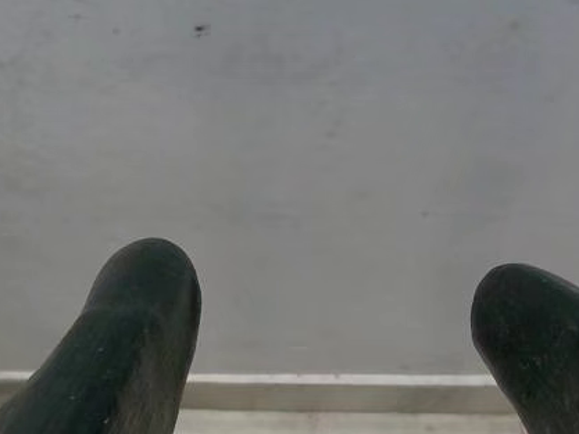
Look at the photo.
Input: Let me check the distance from point (261, 419) to point (386, 416). Report lengths in meters. Roughly is fine. Number only.
Output: 0.22
Input: Which is at a greater distance from the camera, point (285, 409) or point (277, 264)?
Output: point (285, 409)
Input: Compute the depth of point (386, 416) in camera coordinates. Report lengths in meters. Roughly is fine. Number only.
Output: 0.97
Input: Camera-to-point (301, 424) range, in meters? Roughly is fine. Number only.
Output: 0.97
Input: From the camera, how far is point (426, 210), in meters? Roughly is fine. Number only.
Output: 0.79
Input: Which object lies further away from the lens, point (261, 419) or point (514, 382)?
Output: point (261, 419)
Input: Could you tell me how far apart point (285, 409) and point (277, 264) really are, in meters? Roughly is fine. Number only.
Output: 0.32
Input: Point (301, 424) and point (426, 210): distance, in meters? Roughly is fine. Number only.
Output: 0.45
